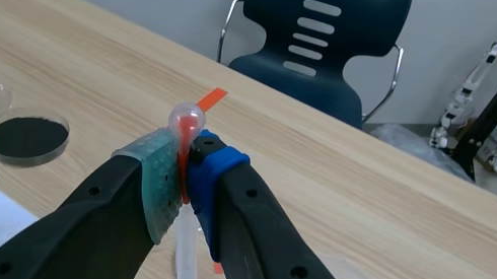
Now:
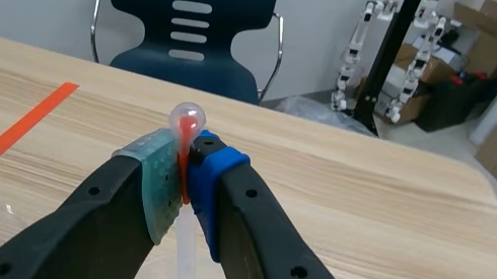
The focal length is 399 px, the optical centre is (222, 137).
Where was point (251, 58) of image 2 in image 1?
[361, 82]
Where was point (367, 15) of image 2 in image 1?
[491, 57]
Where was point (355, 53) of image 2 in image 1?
[468, 93]
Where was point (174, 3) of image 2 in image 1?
[300, 20]
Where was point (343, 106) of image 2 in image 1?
[443, 144]
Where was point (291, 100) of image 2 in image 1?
[389, 128]
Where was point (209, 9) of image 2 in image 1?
[331, 30]
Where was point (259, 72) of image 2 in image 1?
[366, 97]
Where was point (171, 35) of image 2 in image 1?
[289, 47]
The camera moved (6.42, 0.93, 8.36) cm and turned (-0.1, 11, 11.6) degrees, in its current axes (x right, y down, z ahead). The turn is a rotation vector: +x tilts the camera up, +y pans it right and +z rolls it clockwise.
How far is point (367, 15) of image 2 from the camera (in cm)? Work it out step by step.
Match in image 1: (491, 57)
Lens distortion: small
Corrected for the turn = (491, 57) rotated by (0.1, -11, -11.6) degrees = (373, 24)
Shift in y = 24 - 15 = 9 px, too small to triangulate
Depth ~ 162.1 cm
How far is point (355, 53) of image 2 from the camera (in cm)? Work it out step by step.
Match in image 1: (468, 93)
Lens distortion: small
Corrected for the turn = (468, 93) rotated by (0.1, -11, -11.6) degrees = (361, 59)
Shift in x = 361 - 355 = 6 px, too small to triangulate
Depth ~ 177.2 cm
